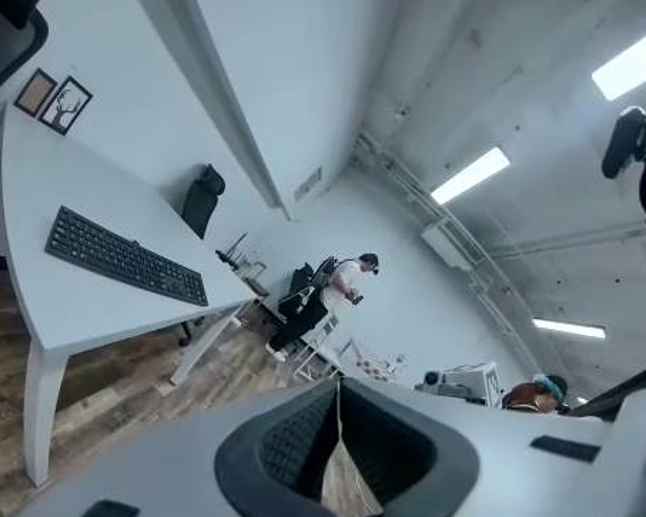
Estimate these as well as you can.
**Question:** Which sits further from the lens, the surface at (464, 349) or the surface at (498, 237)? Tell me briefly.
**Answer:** The surface at (464, 349), it's more distant.

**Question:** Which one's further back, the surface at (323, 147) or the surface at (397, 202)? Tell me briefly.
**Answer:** The surface at (397, 202).

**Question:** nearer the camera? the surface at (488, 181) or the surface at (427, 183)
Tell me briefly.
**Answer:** Should be the surface at (488, 181).

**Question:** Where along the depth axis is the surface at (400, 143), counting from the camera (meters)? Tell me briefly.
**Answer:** 2.64 m from the camera.

